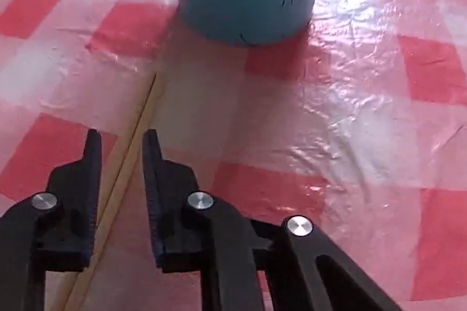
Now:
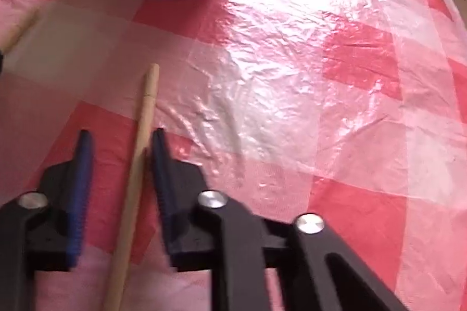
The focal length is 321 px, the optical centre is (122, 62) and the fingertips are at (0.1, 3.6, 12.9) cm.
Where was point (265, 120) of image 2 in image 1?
[378, 149]
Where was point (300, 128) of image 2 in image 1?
[404, 150]
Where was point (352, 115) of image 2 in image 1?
[439, 129]
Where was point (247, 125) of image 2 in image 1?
[364, 156]
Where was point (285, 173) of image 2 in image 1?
[400, 192]
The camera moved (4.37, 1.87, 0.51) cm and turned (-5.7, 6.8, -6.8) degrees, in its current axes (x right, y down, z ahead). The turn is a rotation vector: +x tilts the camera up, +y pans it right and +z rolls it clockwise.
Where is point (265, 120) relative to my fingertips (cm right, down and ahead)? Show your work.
Same point in image 1: (378, 149)
Lens distortion: too large to triangulate
Estimated depth ≈ 13.2 cm
Right of the camera ≈ 6.4 cm
Down from the camera ≈ 2.6 cm
From the fingertips = (right, down, depth) − fingertips = (6.4, 2.6, 13.2) − (0.1, 3.6, 12.9) = (6.3, -1.0, 0.3) cm
Is that point where the fingertips would close? no
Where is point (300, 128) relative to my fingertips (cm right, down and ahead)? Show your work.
Same point in image 1: (404, 150)
Lens distortion: too large to triangulate
Estimated depth ≈ 12.7 cm
Right of the camera ≈ 8.0 cm
Down from the camera ≈ 3.0 cm
From the fingertips = (right, down, depth) − fingertips = (8.0, 3.0, 12.7) − (0.1, 3.6, 12.9) = (7.9, -0.6, -0.2) cm
Is that point where the fingertips would close? no
